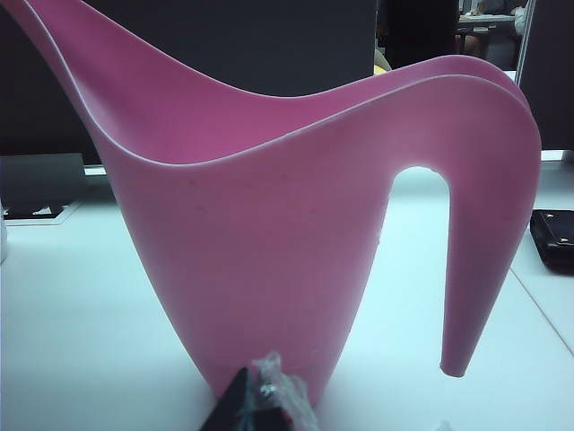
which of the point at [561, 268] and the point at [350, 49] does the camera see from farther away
the point at [350, 49]

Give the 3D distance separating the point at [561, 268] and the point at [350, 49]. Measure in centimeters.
36.5cm

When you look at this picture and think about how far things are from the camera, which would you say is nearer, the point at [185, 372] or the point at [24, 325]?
the point at [185, 372]

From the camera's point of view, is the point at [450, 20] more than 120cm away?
yes

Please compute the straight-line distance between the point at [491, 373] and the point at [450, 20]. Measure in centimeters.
296.3cm

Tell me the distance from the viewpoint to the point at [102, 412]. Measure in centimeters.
27.0cm

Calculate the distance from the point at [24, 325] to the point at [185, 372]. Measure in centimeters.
16.0cm

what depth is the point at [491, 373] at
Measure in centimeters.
28.4cm

